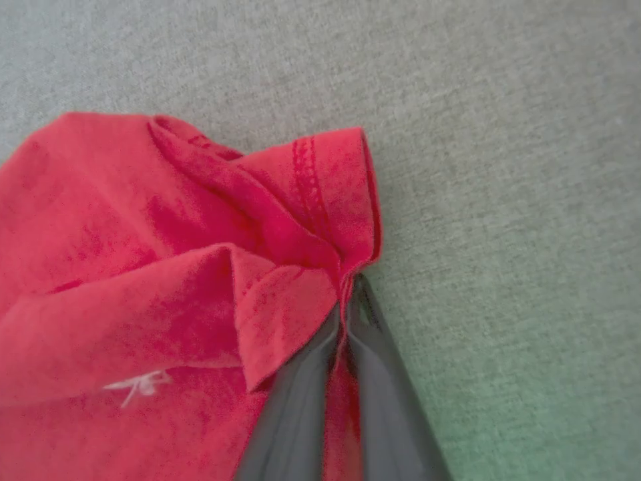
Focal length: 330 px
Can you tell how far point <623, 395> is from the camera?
approx. 7.8cm
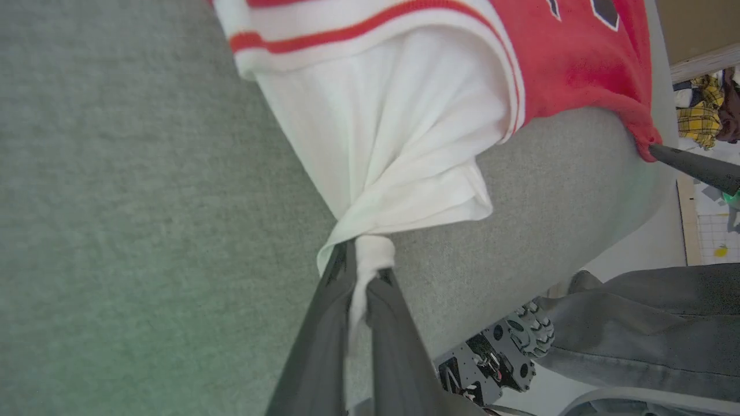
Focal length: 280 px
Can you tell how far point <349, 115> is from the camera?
approx. 9.7cm
